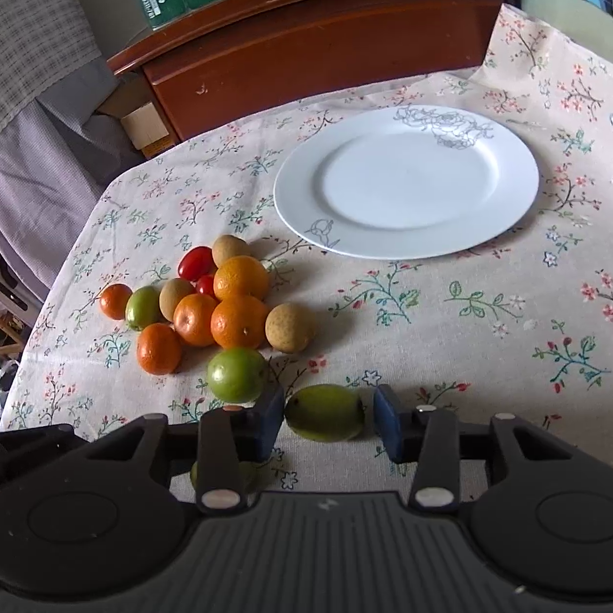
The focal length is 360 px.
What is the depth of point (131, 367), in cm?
22.8
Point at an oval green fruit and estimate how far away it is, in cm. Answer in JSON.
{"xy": [326, 412], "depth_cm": 13.3}
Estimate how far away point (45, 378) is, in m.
0.247
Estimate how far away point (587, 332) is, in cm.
15.6
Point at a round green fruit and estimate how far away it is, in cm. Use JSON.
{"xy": [236, 373], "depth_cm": 17.3}
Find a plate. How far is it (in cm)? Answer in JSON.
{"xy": [404, 181], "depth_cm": 26.0}
